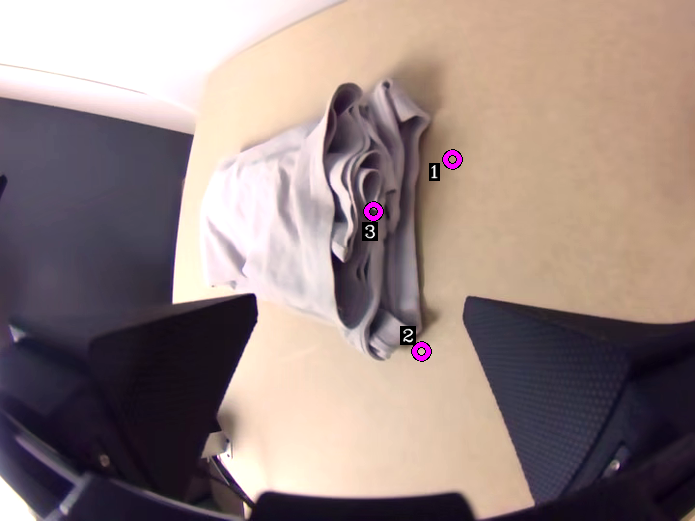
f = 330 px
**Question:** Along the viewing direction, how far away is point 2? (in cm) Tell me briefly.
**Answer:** Roughly 23.7 cm from the viewpoint.

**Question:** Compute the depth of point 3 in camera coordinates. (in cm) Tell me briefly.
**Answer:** 23.5 cm, roughly.

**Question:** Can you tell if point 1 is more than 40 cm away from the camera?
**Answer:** no

